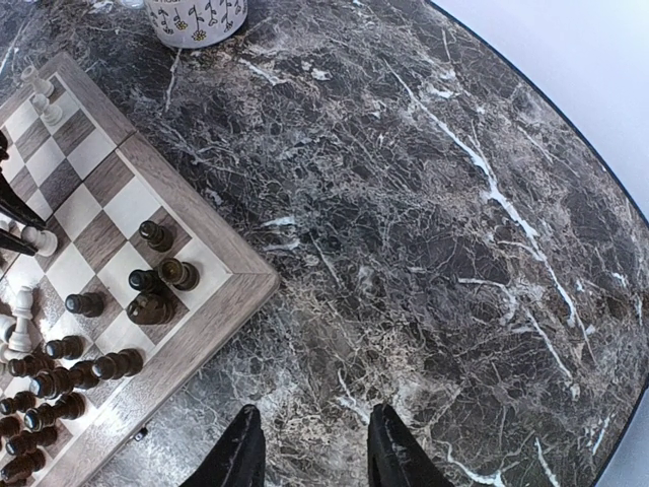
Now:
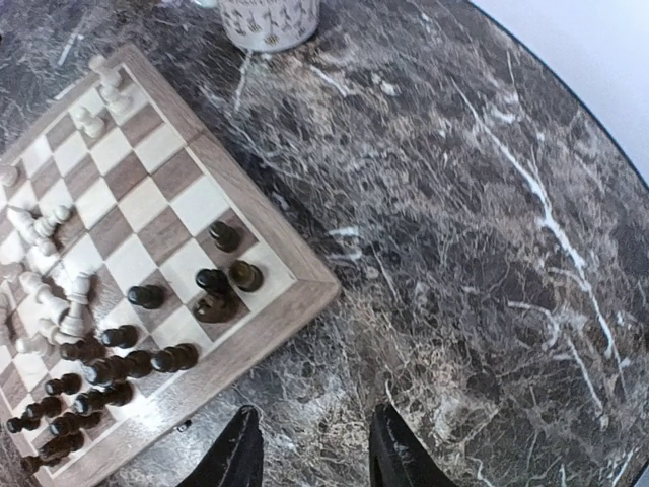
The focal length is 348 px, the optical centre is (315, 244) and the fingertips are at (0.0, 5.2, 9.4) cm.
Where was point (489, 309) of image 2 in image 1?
[439, 288]
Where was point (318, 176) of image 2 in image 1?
[251, 167]
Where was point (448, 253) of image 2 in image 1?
[390, 233]
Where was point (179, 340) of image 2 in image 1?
[123, 346]
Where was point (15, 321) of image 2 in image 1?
out of view
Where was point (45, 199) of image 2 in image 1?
out of view
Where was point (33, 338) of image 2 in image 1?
out of view
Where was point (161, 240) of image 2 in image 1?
[97, 246]
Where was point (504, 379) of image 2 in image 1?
[463, 358]
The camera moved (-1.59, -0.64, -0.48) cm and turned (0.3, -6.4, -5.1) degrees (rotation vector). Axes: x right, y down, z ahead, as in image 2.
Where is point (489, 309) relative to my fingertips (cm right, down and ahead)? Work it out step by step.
Match in image 1: (439, 288)
Lens distortion: too large to triangulate
Depth ≈ 22.6 cm
Right of the camera ≈ 12.5 cm
Down from the camera ≈ 4.7 cm
Offset = (right, down, depth) - fingertips = (12.5, 4.7, 22.6) - (0.0, 5.2, 9.4) = (12.5, -0.5, 13.2) cm
Between the fingers? no
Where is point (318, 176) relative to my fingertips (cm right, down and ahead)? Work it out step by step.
Match in image 1: (251, 167)
Lens distortion: too large to triangulate
Depth ≈ 24.6 cm
Right of the camera = (x - centre x) · depth / focal length = (318 - 315) · 24.6 / 348 = 0.2 cm
Down from the camera = (y - centre y) · depth / focal length = (176 - 244) · 24.6 / 348 = -4.8 cm
Offset = (right, down, depth) - fingertips = (0.2, -4.8, 24.6) - (0.0, 5.2, 9.4) = (0.2, -10.0, 15.2) cm
Between the fingers? no
